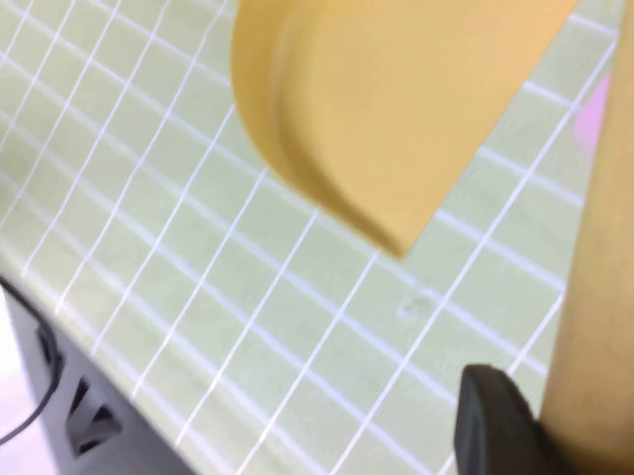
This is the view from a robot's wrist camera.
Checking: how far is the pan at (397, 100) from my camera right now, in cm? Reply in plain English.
The pan at (397, 100) sits 34.5 centimeters from the camera.
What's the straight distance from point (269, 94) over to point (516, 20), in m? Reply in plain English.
The straight-line distance between point (269, 94) and point (516, 20) is 0.150 meters.
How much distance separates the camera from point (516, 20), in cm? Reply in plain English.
Point (516, 20) has a depth from the camera of 31.9 centimeters.
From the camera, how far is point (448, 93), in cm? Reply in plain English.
Point (448, 93) appears at a camera distance of 33.2 centimeters.
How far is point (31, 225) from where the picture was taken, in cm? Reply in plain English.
Along the camera's viewing axis, point (31, 225) is 46.9 centimeters out.
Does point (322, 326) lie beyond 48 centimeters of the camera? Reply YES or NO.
NO
